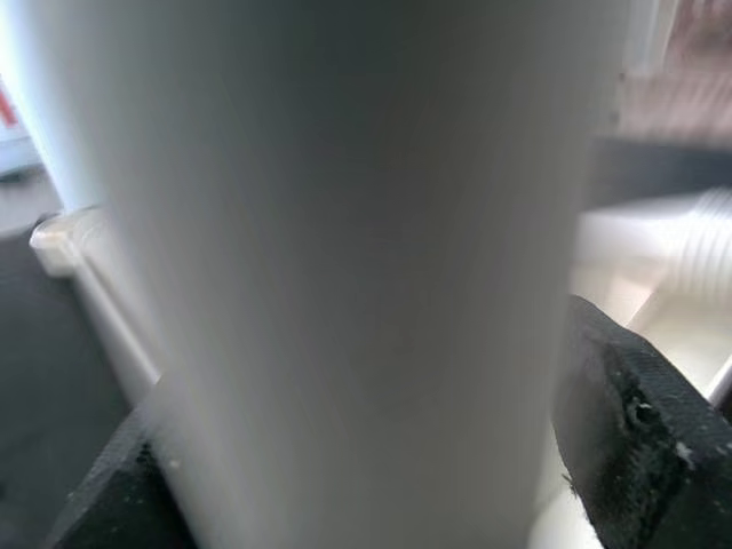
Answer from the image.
Depth reading at the surface at (695, 474)? I need it in centimeters.
5.7

need distance the leg seen at (342, 252) to the surface at (311, 431)
I need it in centimeters.
4.0

What depth does the camera see the leg seen at (342, 252) at? I need it in centimeters.
8.1

From where this photo was taken, how far away is the surface at (284, 195)? I need it in centimeters.
6.7

Camera-to-surface at (652, 501) range? I need it in centimeters.
6.0

Which object has the greater depth, the surface at (311, 431) or the surface at (246, 372)?
surface at (311, 431)

So how far away from us is the surface at (154, 503) in this picture? I need it in centimeters.
6.6

What's the camera depth reading for the surface at (671, 370)? I need it in centimeters.
8.7

